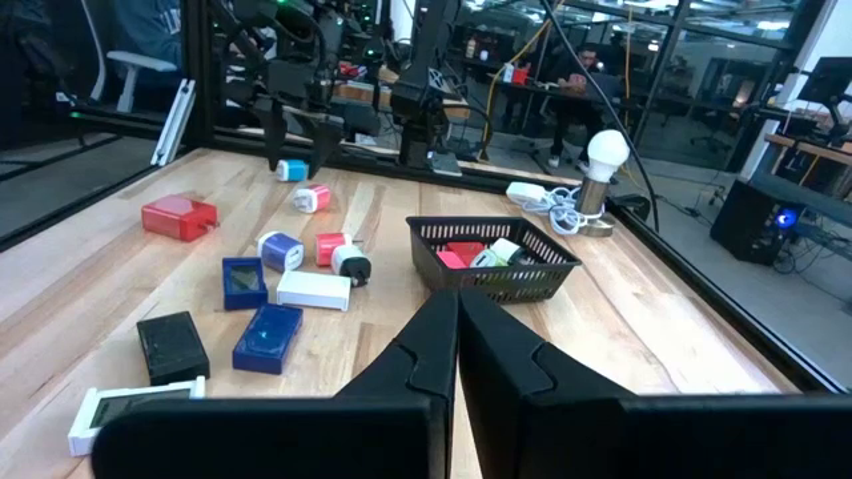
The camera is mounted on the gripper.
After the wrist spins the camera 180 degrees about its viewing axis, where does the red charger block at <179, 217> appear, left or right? right
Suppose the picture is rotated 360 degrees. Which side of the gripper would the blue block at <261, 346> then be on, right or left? left
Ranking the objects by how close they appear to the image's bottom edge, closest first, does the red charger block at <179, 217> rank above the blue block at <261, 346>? no
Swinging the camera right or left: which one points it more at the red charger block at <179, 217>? left
